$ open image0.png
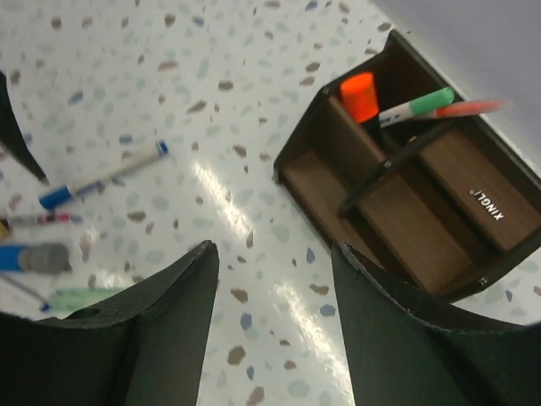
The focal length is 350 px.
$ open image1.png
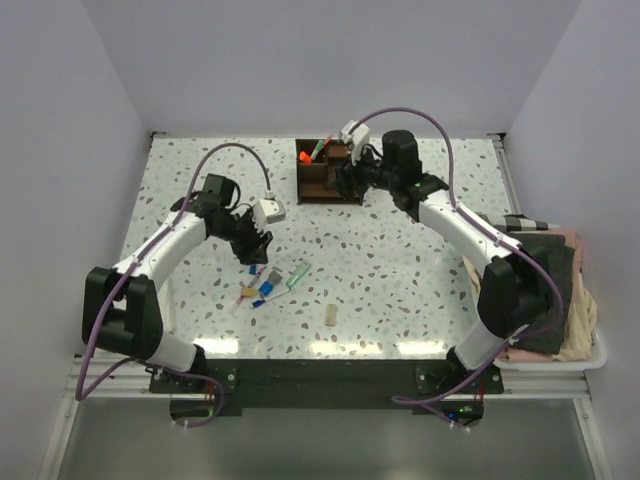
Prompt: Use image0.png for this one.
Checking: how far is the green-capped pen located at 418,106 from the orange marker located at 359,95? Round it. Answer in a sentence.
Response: The straight-line distance between the green-capped pen located at 418,106 and the orange marker located at 359,95 is 5 cm.

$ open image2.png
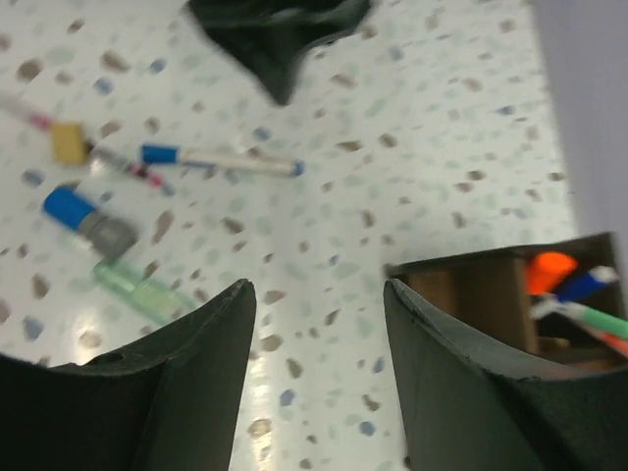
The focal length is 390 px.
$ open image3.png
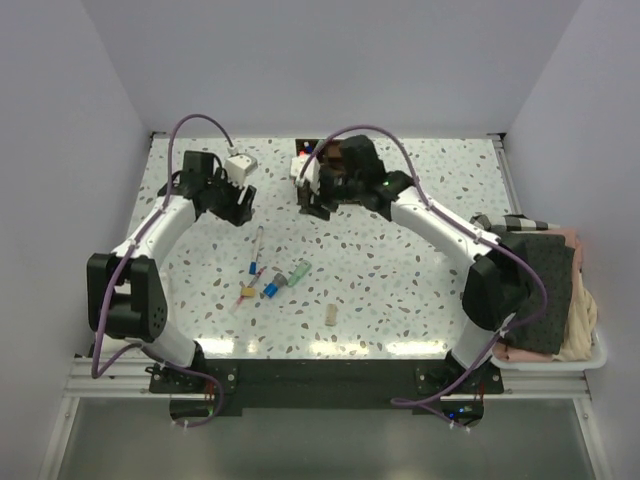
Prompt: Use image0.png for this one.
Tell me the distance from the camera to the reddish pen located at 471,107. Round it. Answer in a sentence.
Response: Measured from the camera, the reddish pen located at 471,107 is 24 cm away.

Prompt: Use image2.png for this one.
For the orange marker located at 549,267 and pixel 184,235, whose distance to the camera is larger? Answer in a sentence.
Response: Of the orange marker located at 549,267 and pixel 184,235, the one sitting further away is pixel 184,235.

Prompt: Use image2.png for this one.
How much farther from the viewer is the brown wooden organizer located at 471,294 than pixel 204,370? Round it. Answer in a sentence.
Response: Along the optical axis, the brown wooden organizer located at 471,294 is offset behind pixel 204,370 by 24 cm.

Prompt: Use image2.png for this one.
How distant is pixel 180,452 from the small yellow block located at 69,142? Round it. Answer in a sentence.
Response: A straight line from the small yellow block located at 69,142 to pixel 180,452 would be 32 cm long.

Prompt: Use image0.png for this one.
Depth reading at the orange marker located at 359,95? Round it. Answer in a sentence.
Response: Along the camera's viewing axis, the orange marker located at 359,95 is 27 cm out.

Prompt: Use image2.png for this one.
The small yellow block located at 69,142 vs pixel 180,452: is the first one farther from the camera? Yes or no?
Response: yes

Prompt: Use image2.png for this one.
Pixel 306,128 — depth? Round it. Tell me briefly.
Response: Looking through the camera, pixel 306,128 is about 39 cm away.

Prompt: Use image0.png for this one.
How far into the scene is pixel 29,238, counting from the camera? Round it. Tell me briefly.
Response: The z-distance from the camera to pixel 29,238 is 37 cm.

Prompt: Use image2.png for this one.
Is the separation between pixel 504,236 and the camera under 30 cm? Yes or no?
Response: no

